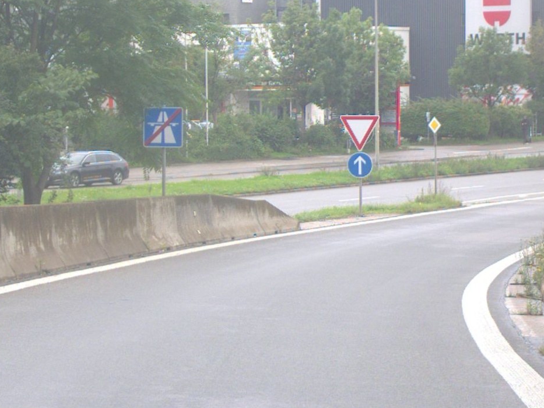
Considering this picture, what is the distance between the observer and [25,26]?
36599 mm

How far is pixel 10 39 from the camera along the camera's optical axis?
36.7 meters

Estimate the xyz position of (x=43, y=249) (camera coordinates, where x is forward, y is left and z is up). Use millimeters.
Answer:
(27852, 3199, -629)

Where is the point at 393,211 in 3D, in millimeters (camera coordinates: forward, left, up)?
(55559, -3362, -200)

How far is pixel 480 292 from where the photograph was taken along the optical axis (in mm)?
25487

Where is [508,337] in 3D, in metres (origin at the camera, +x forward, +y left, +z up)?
(18.84, -2.21, -1.25)

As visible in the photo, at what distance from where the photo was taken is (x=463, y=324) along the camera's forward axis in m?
20.3

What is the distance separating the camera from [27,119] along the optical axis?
110 ft

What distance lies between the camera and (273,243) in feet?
124

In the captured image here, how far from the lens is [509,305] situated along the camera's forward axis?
23.4 m

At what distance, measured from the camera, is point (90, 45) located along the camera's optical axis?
1628 inches

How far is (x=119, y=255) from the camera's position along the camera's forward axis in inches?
1268
